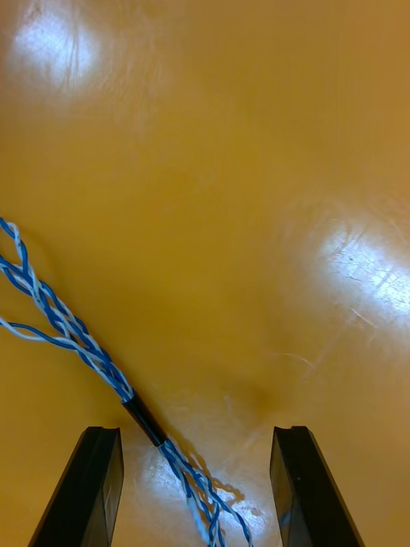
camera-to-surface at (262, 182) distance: 9.6 centimetres
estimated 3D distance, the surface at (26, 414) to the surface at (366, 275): 11.8 centimetres
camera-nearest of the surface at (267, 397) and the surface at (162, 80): the surface at (162, 80)
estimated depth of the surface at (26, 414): 10.9 centimetres
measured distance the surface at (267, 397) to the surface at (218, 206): 6.5 centimetres
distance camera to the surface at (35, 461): 11.4 centimetres
